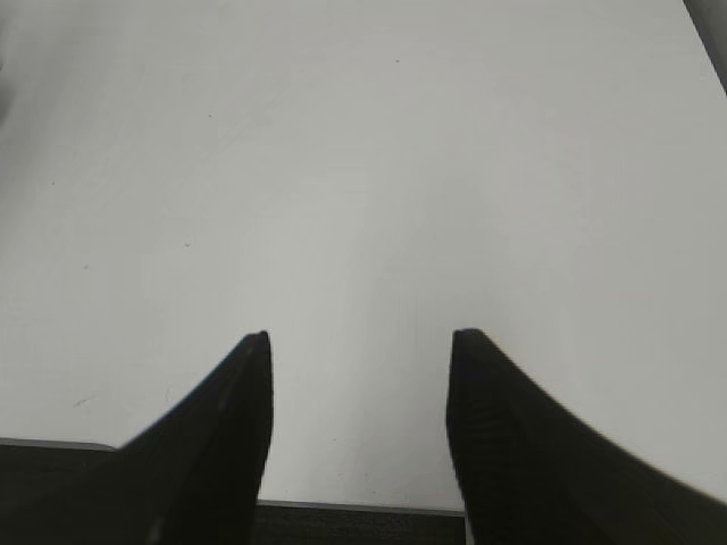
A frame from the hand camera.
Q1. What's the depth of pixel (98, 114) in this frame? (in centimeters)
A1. around 49 cm

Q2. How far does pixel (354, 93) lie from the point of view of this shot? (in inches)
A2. around 20 in

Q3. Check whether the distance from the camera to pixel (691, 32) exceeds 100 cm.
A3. no

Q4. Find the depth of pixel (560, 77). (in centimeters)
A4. around 51 cm

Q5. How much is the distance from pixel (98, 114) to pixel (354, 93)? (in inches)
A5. around 9 in

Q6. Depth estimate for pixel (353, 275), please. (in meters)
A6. around 0.40 m

